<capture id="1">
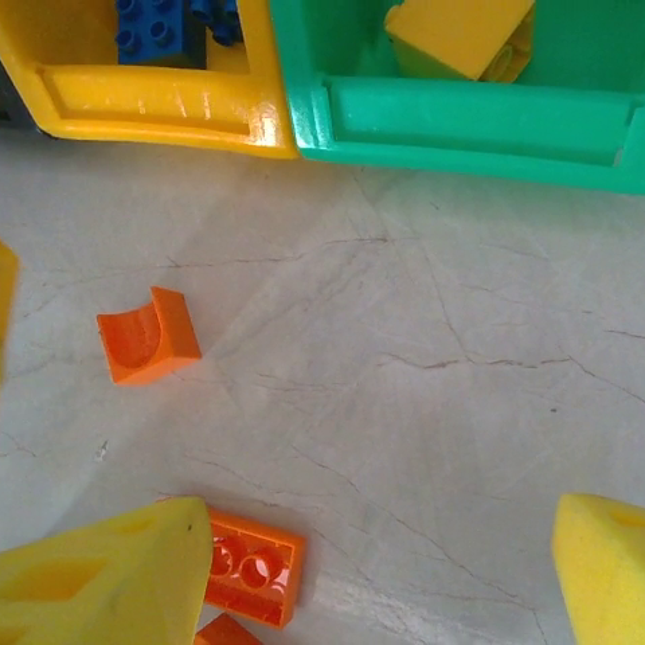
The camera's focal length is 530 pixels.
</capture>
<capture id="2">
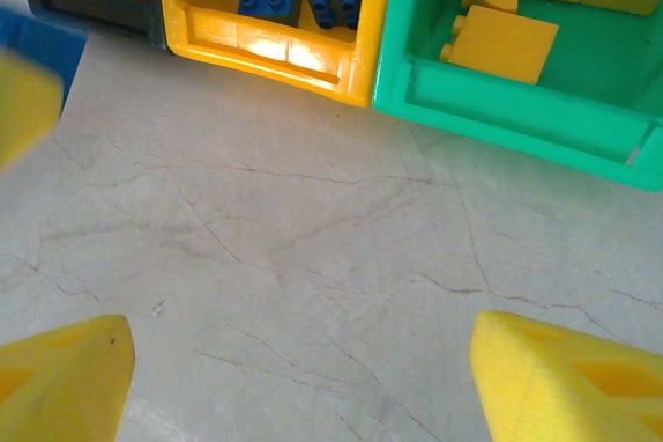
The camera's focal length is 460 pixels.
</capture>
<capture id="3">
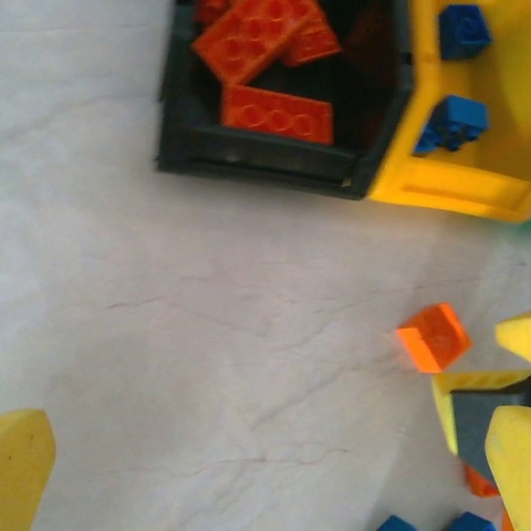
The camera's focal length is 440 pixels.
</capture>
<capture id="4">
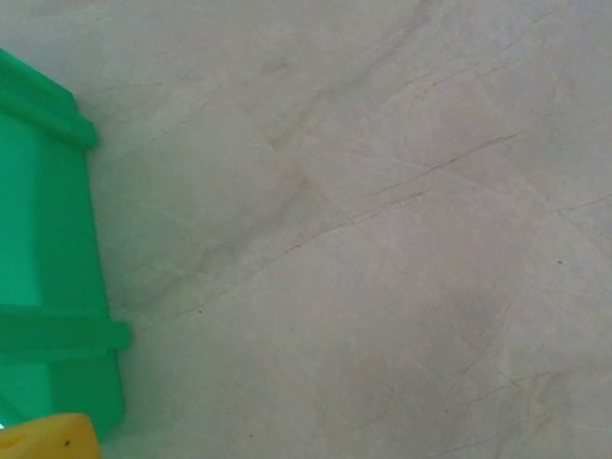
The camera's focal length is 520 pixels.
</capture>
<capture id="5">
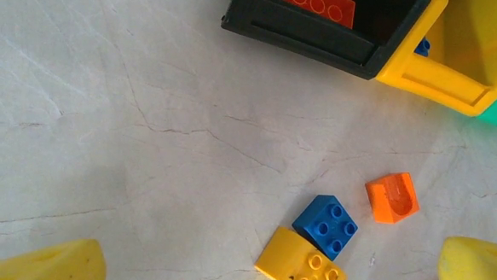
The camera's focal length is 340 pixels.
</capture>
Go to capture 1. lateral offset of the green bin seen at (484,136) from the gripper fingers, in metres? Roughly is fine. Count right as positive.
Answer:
0.03
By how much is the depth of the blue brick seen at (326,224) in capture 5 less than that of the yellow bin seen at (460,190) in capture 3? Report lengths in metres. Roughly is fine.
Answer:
0.04
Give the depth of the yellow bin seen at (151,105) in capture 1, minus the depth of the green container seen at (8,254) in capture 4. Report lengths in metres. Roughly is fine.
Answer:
0.03
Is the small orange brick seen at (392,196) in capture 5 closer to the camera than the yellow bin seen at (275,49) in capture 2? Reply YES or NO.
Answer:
NO
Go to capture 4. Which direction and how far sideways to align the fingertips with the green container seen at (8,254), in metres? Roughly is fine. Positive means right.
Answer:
-0.11
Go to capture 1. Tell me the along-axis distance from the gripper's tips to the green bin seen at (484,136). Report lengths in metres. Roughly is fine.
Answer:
0.10
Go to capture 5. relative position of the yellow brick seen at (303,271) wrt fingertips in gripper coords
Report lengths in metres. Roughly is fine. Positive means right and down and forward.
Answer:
[0.02, 0.10, 0.08]
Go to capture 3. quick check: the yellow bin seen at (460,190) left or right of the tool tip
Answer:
right
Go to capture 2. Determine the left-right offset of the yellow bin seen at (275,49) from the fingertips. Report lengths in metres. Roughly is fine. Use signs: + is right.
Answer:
-0.01
